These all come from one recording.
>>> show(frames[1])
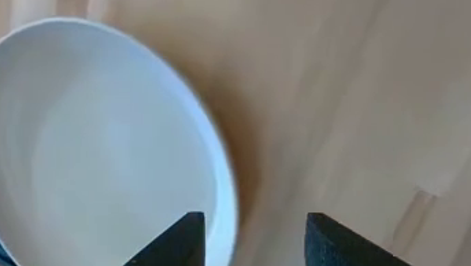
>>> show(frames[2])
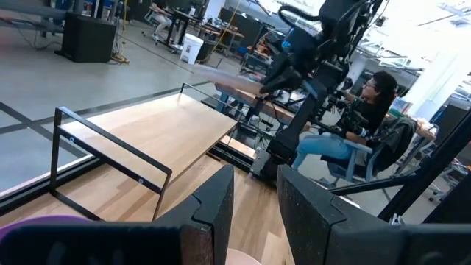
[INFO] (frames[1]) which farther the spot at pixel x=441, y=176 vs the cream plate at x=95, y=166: The cream plate at x=95, y=166.
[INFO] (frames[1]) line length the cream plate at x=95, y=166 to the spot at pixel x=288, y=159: 13.4 centimetres.
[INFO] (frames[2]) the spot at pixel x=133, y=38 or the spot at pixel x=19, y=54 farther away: The spot at pixel x=133, y=38.
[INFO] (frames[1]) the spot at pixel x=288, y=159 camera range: 24.5 centimetres.
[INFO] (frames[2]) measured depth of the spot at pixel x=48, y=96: 230.6 centimetres.
